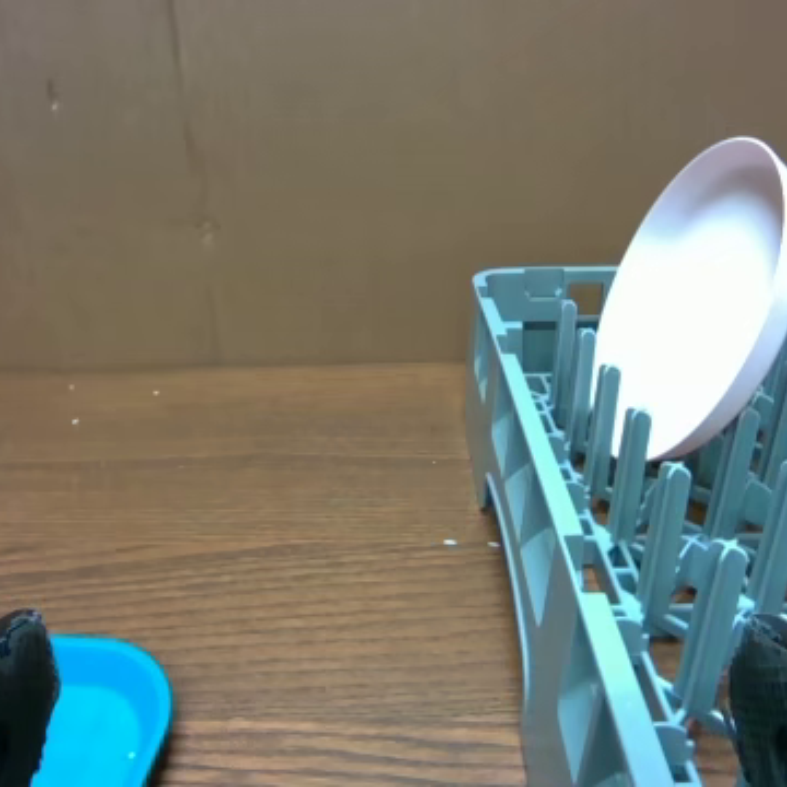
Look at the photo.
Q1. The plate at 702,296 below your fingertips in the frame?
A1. No

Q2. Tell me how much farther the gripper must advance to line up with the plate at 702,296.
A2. ~333 mm

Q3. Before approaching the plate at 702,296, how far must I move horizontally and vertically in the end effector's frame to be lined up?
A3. Right by 183 mm / down by 52 mm

